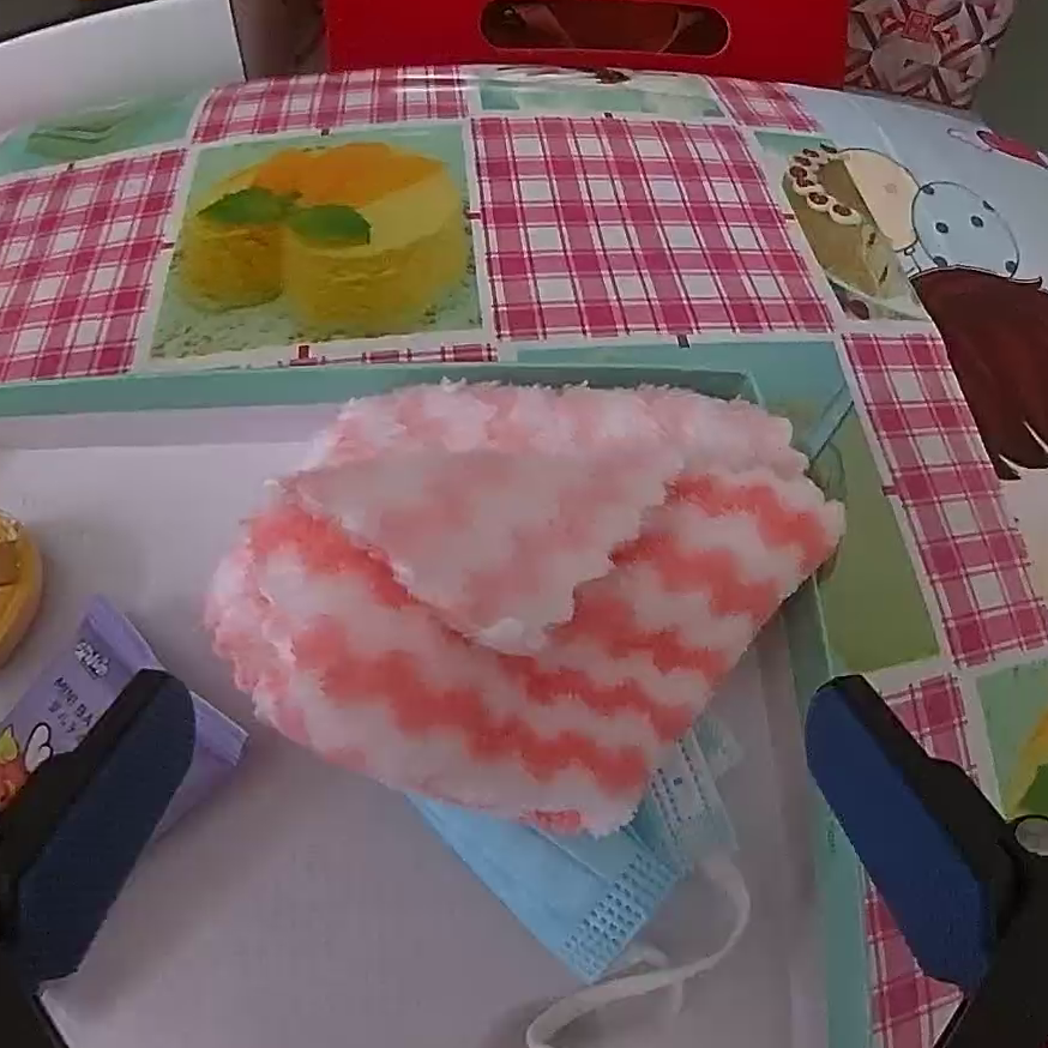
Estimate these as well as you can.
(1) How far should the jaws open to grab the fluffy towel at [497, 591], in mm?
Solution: 105 millimeters, roughly.
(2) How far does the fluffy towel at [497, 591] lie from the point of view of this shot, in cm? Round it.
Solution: About 13 centimeters from the camera.
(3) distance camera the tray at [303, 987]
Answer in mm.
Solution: About 136 millimeters.
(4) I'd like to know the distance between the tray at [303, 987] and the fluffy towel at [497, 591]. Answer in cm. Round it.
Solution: Somewhere around 11 centimeters.
